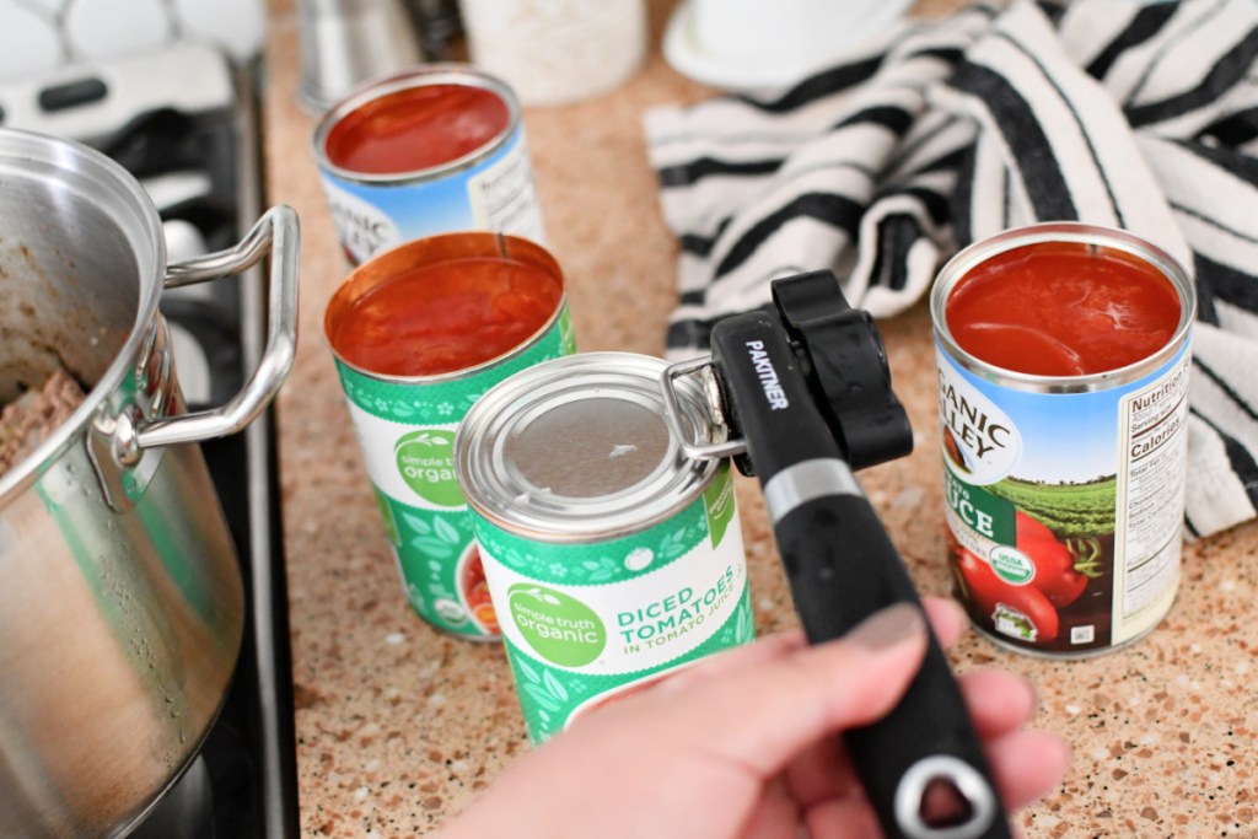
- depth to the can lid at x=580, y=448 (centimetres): 59.3
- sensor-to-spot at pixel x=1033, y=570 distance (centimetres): 62.7
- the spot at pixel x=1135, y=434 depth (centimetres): 59.1
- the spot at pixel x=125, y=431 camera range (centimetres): 57.2
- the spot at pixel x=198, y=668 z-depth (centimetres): 63.8
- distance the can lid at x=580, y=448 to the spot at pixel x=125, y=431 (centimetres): 12.5
